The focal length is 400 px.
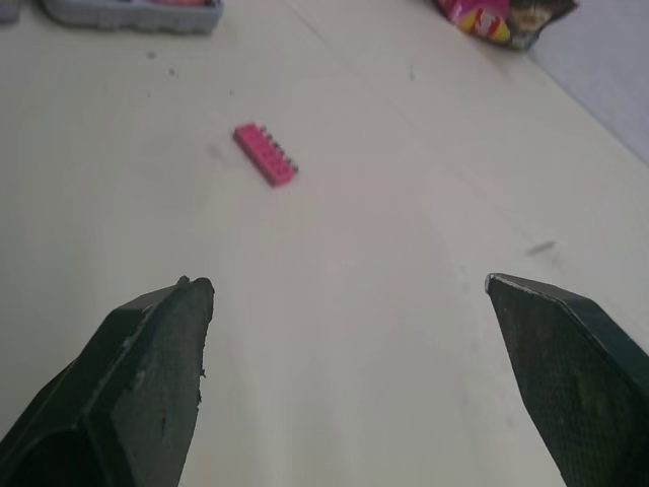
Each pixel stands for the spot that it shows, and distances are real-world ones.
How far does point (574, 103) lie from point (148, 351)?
2.402ft

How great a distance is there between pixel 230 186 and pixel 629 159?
2.081 ft

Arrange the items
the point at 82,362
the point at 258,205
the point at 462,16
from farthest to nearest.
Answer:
the point at 462,16, the point at 258,205, the point at 82,362

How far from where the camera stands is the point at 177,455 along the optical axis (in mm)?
72

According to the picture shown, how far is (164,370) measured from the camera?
68 millimetres

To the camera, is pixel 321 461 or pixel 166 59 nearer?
pixel 321 461

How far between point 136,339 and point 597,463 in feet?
0.25

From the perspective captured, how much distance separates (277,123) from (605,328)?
0.24m

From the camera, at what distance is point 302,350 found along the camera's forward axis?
194 mm

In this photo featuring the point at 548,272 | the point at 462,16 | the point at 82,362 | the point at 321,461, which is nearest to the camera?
the point at 82,362

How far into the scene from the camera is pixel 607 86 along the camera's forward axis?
0.62m

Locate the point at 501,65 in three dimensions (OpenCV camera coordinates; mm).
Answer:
(255, -261, 564)

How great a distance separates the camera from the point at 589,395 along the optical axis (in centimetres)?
6.4

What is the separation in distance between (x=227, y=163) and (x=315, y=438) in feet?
0.52

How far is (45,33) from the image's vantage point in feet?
0.74

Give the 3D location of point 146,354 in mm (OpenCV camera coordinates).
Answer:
(-28, 17, 63)

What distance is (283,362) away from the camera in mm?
186

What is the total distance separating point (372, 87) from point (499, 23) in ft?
1.12

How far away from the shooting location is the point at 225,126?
253 mm

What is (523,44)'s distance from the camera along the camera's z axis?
0.61 meters

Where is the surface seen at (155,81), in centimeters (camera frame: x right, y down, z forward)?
(-10.5, -10.3, 24.6)

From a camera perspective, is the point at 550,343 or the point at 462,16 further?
the point at 462,16

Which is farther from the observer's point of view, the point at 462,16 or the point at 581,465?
the point at 462,16
